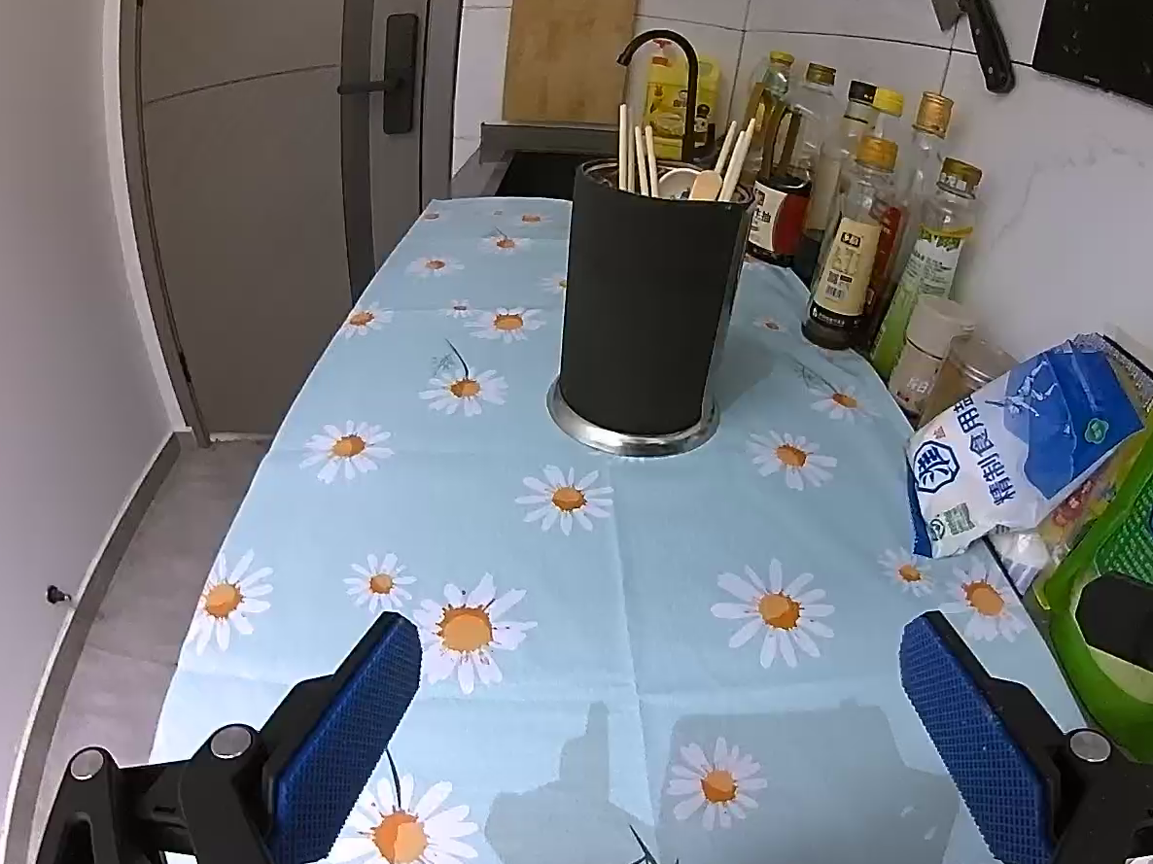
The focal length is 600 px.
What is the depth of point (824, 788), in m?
0.22
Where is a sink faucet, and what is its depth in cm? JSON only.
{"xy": [691, 102], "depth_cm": 101.4}
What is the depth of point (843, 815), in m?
0.21
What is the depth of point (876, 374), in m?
0.51
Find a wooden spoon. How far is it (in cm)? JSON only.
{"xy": [709, 185], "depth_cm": 34.9}
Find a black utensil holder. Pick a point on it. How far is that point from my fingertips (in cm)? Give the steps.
Where the fingertips would meet: at (664, 609), depth ≈ 13.1 cm
Black utensil holder: at (648, 309), depth ≈ 32.9 cm
Ahead = object depth - fingertip depth = 32.9 - 13.1 = 19.8 cm
Right of the fingertips ≈ -0.9 cm
Down from the fingertips ≈ -11.5 cm
Straight-line distance = √(ahead² + right² + down²) = √(19.8² + (-0.9)² + (-11.5)²) = 22.9 cm
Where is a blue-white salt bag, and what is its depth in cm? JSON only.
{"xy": [1023, 445], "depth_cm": 33.6}
